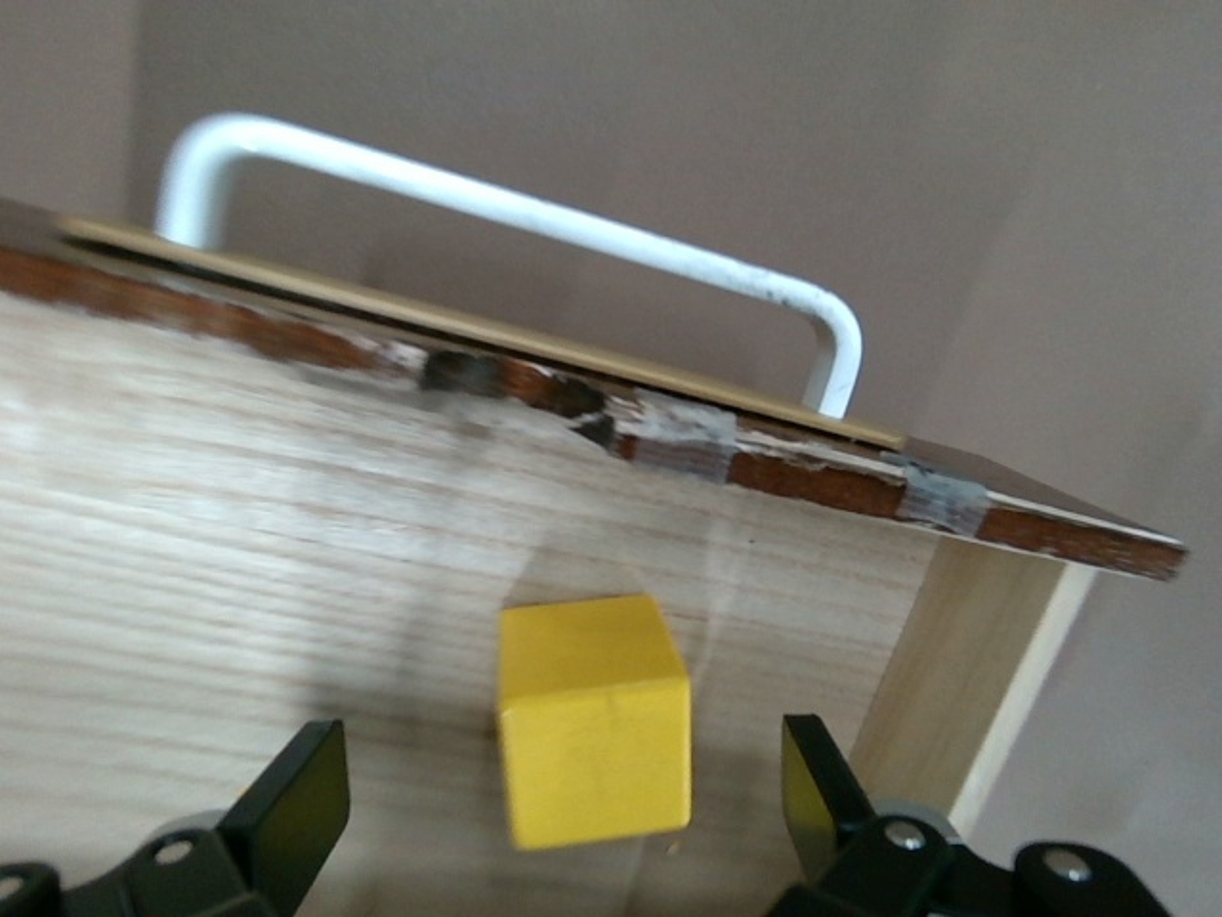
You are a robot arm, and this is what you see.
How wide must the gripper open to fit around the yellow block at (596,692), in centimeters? ~4.8 centimeters
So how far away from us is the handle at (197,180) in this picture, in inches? ~6.2 inches
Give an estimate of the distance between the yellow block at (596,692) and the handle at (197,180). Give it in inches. ~5.8 inches
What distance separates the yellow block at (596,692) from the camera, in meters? ~0.185 meters
